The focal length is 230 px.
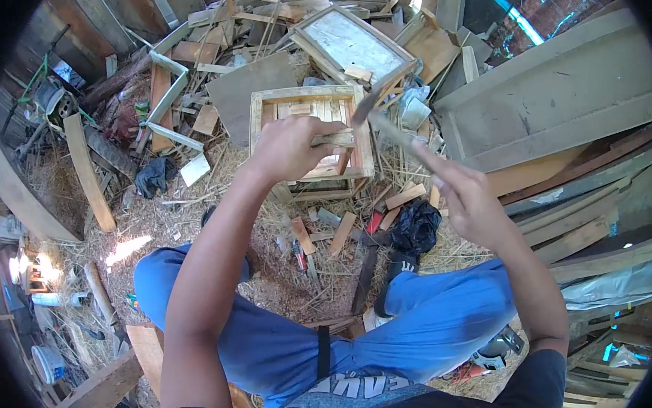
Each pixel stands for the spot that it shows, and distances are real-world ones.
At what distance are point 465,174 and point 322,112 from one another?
42.9 centimetres

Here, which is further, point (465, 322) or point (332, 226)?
point (332, 226)

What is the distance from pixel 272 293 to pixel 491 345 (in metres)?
0.836

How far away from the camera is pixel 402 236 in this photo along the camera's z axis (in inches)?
26.25

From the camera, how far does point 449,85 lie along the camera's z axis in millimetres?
843

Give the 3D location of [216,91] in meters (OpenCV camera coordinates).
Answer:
(-0.372, -0.377, 0.651)

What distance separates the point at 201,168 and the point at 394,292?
81.6cm

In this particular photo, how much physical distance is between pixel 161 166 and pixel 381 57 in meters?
0.880

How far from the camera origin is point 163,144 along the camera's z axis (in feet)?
2.478

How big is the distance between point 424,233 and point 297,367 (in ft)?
1.918

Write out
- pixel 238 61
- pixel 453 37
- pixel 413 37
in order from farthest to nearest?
pixel 238 61 > pixel 413 37 > pixel 453 37

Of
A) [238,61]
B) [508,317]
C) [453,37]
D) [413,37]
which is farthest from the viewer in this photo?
[238,61]

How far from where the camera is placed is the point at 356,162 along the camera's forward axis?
0.545m

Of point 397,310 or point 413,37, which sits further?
point 413,37

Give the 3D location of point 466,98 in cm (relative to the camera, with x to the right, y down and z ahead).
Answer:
(53.7, -41.1, 70.5)

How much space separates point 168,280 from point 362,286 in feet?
2.010

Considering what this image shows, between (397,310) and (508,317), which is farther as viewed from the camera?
(397,310)

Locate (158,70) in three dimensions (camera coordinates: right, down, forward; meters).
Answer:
(-0.782, -0.619, 0.725)

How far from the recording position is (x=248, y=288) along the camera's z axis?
28.93 inches

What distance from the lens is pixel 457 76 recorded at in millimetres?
796

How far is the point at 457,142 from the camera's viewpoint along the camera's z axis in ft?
2.557

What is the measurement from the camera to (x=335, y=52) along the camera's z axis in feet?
2.019

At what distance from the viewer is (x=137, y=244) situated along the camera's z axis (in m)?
0.721
